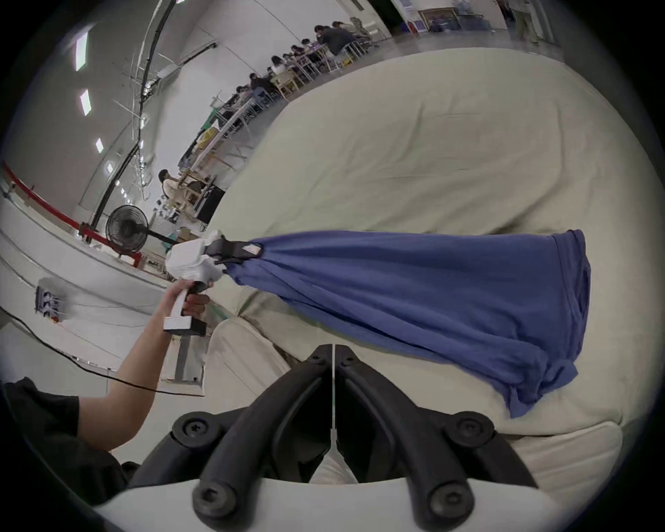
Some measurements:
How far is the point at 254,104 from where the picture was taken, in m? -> Approximately 4.55 m.
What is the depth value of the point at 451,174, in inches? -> Approximately 11 in.
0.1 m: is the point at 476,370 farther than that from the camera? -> Yes.
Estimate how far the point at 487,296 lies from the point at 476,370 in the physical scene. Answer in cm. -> Approximately 9 cm.
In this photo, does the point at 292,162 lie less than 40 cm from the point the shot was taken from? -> No.
